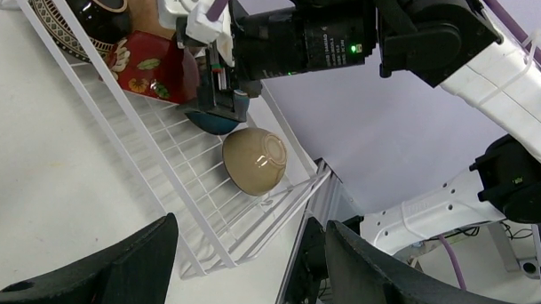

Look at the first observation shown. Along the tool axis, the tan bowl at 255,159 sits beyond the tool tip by 27.1 centimeters.
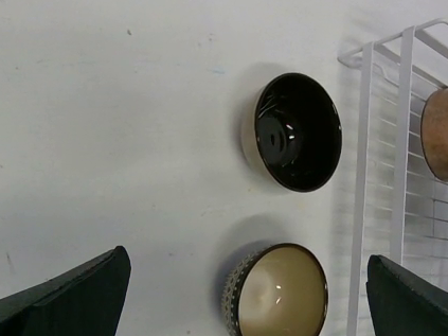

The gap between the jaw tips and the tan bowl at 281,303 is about 29.3 centimeters.
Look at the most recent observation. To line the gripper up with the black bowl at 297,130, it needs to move 3.8 centimeters to the right.
